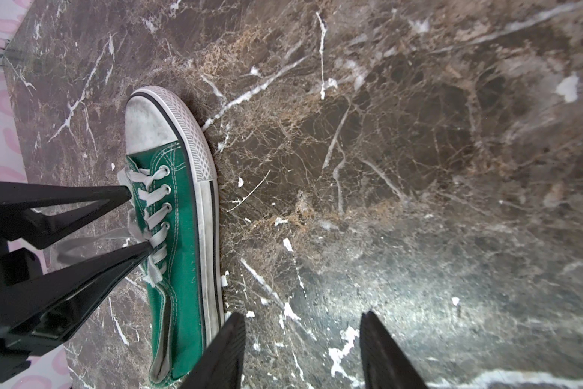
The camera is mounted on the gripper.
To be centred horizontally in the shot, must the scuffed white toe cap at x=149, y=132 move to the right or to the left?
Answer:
right
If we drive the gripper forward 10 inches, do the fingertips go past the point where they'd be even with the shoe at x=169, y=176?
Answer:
yes
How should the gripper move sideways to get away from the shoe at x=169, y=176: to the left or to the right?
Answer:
right
